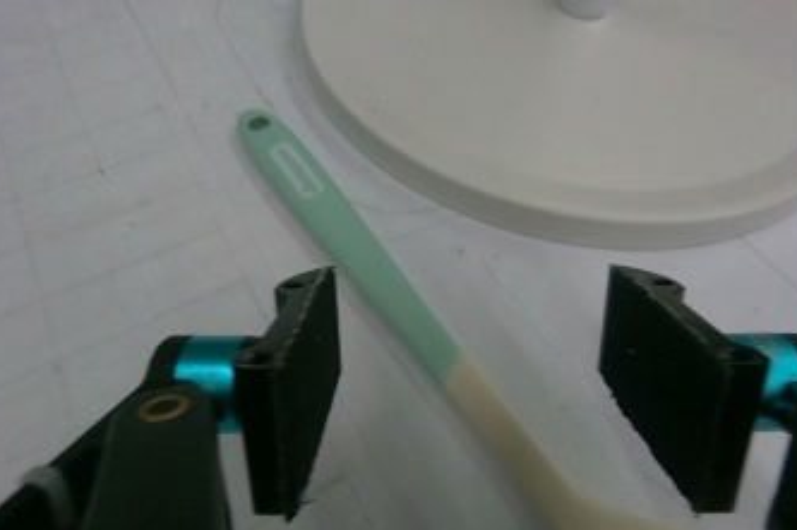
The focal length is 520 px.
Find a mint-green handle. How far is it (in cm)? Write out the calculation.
Position in the image: (296, 173)
Opposite edges: (333, 256), (366, 229)
Span in pixels = √((366 − 333)² + (256 − 229)²) = 43 px
Actual span ≈ 1.2 cm
Distance from the camera = focal length × actual span ÷ span in pixels = 520 × 1.2 ÷ 43 = 14.5 cm
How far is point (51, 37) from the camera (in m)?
0.191
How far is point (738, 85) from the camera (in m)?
0.176
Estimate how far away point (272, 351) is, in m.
0.070
